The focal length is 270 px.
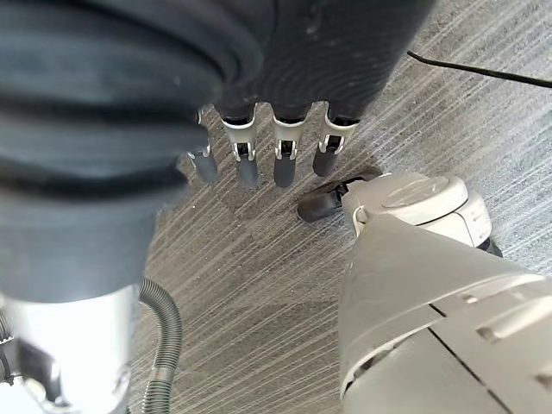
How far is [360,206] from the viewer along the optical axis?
1.110 ft

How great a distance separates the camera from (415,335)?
11.2cm

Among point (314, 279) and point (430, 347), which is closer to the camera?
point (430, 347)

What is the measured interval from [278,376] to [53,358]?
84.8 cm

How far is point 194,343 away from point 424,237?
820mm

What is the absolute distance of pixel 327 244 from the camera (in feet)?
2.13

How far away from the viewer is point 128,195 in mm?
55

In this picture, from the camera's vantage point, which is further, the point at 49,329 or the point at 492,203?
the point at 492,203

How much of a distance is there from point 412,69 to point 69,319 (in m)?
0.63

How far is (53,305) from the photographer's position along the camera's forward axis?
60 millimetres

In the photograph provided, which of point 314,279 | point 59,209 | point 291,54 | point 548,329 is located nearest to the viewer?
point 59,209

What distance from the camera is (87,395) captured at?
8.8 centimetres

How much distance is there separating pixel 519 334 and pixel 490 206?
0.58 m

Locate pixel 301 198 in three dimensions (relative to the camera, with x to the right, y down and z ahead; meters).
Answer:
(0.089, -0.055, 0.626)

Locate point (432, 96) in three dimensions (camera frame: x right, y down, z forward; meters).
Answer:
(0.318, -0.238, 0.511)

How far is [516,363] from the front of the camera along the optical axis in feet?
0.28

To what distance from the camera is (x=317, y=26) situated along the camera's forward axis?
0.198ft

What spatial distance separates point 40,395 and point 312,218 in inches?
22.47

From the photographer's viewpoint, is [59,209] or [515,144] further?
[515,144]

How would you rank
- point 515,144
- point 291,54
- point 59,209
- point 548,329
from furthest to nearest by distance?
point 515,144, point 548,329, point 291,54, point 59,209

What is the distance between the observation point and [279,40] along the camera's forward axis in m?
0.06

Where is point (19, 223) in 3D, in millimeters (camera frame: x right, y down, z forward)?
(-42, 0, 47)

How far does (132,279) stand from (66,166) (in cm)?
3.8
